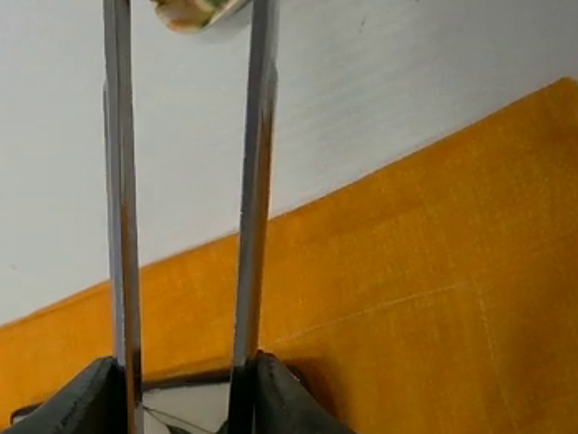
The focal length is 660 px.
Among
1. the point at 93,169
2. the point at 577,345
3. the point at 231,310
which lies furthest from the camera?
the point at 93,169

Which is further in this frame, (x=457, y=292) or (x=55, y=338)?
(x=55, y=338)

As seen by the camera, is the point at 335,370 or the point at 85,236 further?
the point at 85,236

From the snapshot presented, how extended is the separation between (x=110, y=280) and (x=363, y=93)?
151 mm

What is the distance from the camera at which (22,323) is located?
1.181 ft

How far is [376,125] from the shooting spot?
0.752 feet

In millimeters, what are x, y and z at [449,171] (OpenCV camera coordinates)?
(48, -13, 210)

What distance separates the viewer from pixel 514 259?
200 mm

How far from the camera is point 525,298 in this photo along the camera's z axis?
199mm

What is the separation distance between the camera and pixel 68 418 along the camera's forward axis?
9.6cm

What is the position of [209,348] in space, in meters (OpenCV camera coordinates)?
(-0.034, 0.056, 0.271)

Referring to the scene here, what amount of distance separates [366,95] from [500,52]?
1.75 inches

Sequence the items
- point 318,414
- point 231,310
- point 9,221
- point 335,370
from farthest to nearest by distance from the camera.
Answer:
1. point 9,221
2. point 231,310
3. point 335,370
4. point 318,414

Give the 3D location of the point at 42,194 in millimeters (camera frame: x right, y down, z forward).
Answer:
(-133, -12, 343)

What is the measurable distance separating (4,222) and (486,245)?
27.7cm

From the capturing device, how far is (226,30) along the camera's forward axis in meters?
0.263

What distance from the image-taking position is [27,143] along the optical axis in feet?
1.139

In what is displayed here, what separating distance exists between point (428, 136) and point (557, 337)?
73 millimetres

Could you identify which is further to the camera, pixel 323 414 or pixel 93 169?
pixel 93 169

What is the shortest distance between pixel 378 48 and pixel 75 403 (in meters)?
0.164

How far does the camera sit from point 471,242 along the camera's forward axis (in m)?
0.208

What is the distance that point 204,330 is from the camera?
0.894 feet

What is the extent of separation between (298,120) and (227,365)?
0.331 feet
